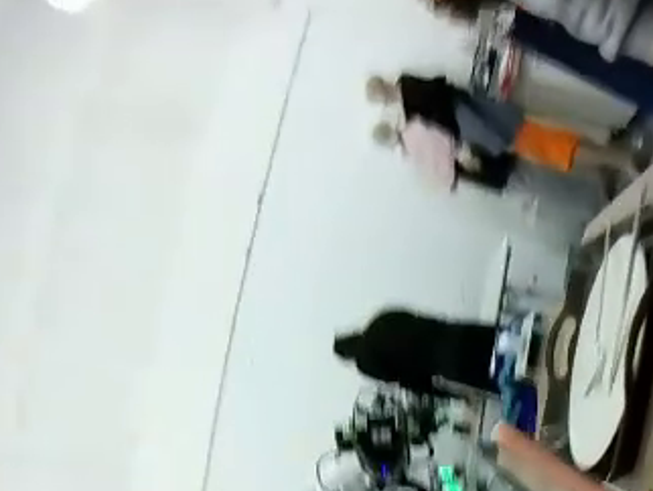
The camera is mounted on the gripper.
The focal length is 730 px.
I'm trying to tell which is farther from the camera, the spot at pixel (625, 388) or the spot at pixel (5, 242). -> spot at pixel (5, 242)
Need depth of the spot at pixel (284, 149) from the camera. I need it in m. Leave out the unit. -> 5.91
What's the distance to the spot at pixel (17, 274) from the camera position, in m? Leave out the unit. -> 5.67
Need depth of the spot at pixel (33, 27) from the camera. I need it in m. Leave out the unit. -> 5.30
